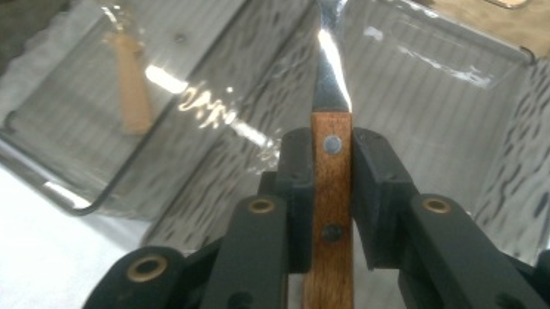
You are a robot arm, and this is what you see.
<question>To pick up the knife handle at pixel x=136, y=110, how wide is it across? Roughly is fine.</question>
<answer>2 centimeters.</answer>
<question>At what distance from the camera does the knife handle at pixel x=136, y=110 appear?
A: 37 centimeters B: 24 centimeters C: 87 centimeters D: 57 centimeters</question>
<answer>B</answer>
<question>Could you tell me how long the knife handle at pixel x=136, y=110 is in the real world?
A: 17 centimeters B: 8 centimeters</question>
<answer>B</answer>
